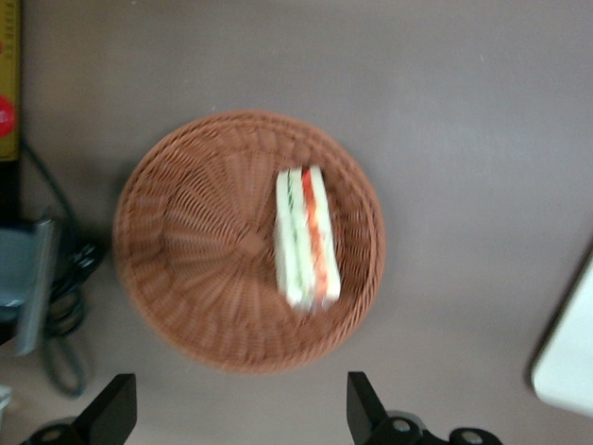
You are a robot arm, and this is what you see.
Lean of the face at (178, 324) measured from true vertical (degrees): 41
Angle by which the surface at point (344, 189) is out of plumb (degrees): 32
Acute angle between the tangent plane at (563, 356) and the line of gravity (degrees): 89
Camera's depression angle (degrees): 79
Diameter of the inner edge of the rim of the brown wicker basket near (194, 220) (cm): 27.4
